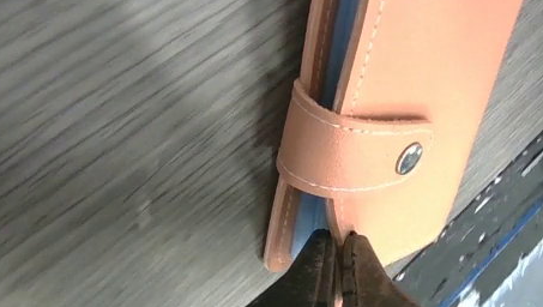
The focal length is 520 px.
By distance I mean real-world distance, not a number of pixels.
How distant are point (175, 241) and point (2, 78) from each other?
0.185 feet

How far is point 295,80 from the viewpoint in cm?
12.3

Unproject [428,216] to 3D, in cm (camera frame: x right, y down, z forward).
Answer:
(5.2, 2.1, 16.6)

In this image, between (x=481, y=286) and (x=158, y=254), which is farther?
(x=481, y=286)

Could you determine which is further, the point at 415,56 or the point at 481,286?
the point at 481,286

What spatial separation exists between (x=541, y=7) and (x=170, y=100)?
0.506ft

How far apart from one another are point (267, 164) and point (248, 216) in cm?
1.6

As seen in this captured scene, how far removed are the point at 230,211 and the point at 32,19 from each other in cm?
6.7

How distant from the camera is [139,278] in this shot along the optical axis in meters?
0.132

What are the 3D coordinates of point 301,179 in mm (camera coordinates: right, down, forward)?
(8, 6, 127)

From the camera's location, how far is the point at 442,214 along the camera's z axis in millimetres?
172

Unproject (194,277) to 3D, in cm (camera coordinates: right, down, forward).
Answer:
(-2.0, 3.4, 14.3)

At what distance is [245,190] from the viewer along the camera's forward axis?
0.457ft

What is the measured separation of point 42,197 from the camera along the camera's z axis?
10.7cm

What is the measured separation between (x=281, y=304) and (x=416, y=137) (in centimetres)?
6.3

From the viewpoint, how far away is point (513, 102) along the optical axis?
0.698 feet

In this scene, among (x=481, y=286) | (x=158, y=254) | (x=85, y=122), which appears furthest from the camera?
(x=481, y=286)

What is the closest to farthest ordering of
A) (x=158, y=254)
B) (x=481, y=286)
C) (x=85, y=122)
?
(x=85, y=122), (x=158, y=254), (x=481, y=286)

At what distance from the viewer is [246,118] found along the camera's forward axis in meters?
0.128

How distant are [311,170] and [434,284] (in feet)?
0.518

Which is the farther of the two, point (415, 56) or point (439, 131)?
point (439, 131)

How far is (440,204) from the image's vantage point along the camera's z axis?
0.168 metres

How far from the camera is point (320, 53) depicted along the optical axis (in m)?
0.121
